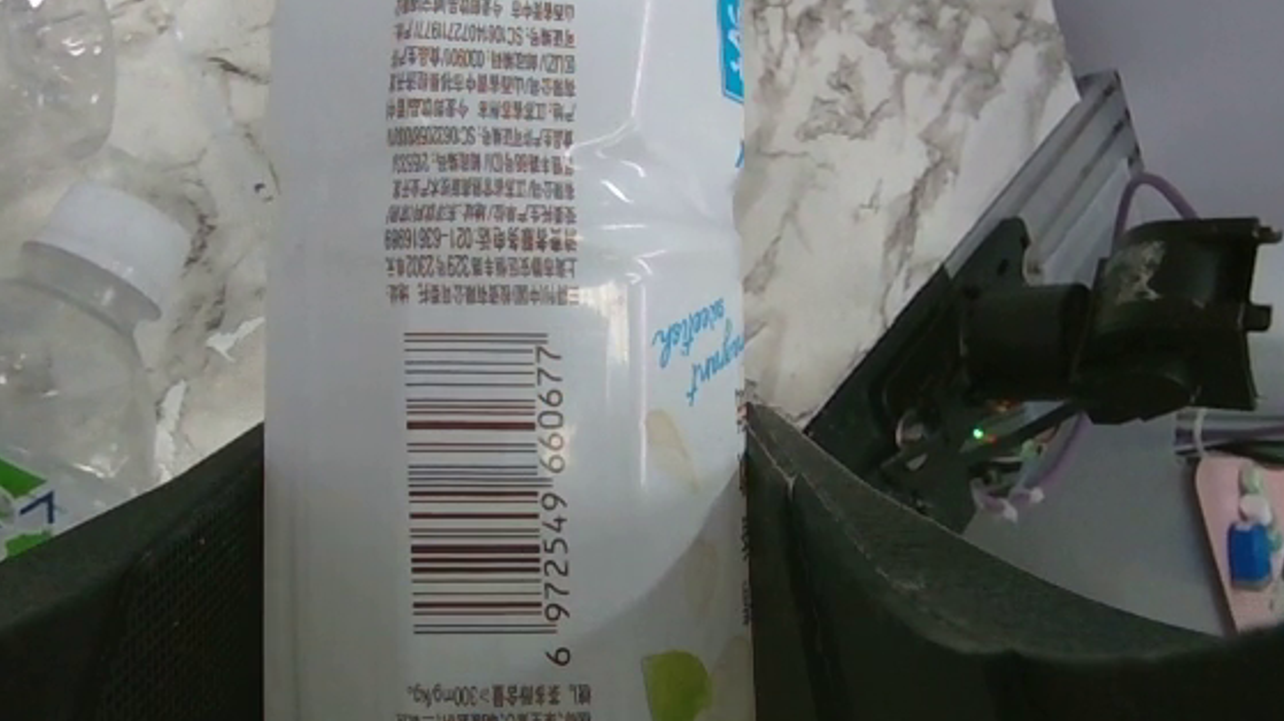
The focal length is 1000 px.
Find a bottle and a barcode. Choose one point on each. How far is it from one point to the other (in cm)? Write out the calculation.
Bottle: pixel (508, 568), depth ≈ 10.0 cm
Barcode: pixel (476, 481), depth ≈ 10.1 cm
Offset across the image ≈ 0.9 cm
Depth offset = 10.1 - 10.0 = 0.1 cm
Total distance = √(offset across the image² + depth offset²) = √(0.9² + 0.1²) = 0.9 cm
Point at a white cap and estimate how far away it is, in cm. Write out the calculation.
Pixel: (104, 228)
Opposite edges: (58, 205), (179, 270)
Span in pixels = √((179 - 58)² + (270 - 205)²) = 137 px
Actual span ≈ 2.8 cm
Distance from the camera = focal length · actual span / span in pixels = 1000 · 2.8 / 137 = 20.4 cm
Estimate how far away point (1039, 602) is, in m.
0.07
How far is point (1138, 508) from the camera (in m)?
0.72
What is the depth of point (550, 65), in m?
0.11
